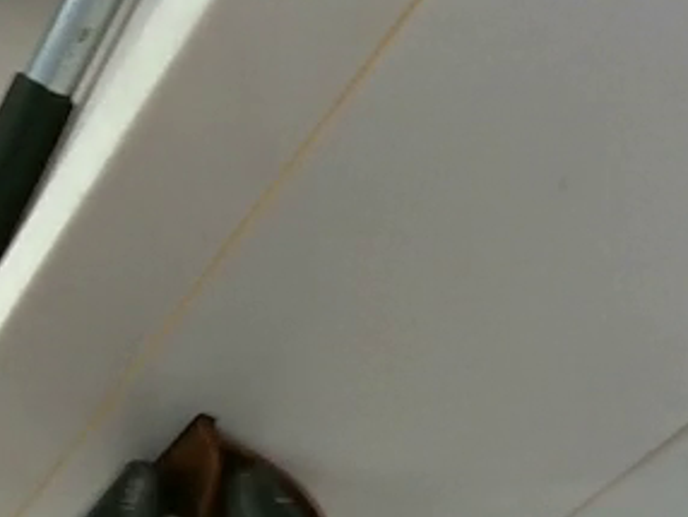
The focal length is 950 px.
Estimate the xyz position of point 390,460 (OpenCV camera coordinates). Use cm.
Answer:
(0.7, 3.1, 14.7)

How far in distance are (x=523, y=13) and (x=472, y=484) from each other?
0.075 metres

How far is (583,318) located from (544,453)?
0.084 ft

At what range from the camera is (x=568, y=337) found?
0.138 m

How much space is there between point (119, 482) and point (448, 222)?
57 mm

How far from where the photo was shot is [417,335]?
13.4cm

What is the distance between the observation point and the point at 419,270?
128 millimetres

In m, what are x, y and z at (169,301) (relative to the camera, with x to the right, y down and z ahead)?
(-0.023, 0.006, 0.124)

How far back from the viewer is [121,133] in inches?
4.34

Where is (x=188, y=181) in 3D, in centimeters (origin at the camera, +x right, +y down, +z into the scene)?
(-1.9, -0.9, 11.5)

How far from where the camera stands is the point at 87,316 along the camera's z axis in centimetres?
12.3

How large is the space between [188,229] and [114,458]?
0.137ft

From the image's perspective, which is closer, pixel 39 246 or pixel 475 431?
pixel 39 246

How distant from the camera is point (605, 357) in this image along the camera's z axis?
0.461 ft

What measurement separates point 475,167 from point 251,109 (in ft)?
0.094

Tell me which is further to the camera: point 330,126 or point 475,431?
point 475,431

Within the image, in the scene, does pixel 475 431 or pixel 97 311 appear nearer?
pixel 97 311

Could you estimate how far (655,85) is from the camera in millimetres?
119

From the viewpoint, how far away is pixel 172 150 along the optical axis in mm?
112

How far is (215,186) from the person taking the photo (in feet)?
0.379
